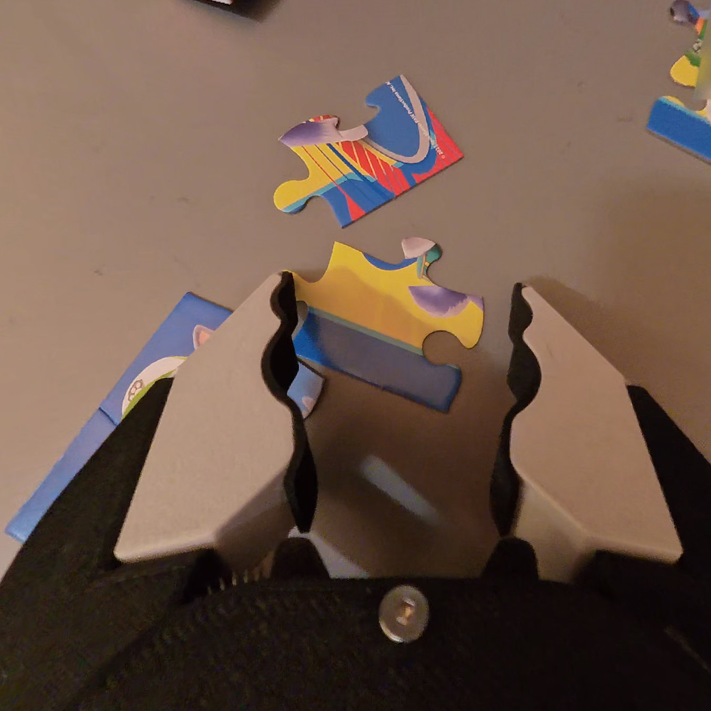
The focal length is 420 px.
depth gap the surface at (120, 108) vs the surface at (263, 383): 0.076 metres
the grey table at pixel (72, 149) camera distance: 0.168 metres
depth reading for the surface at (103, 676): 0.054 metres
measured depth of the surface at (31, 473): 0.151 metres
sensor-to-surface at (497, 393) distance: 0.143 metres
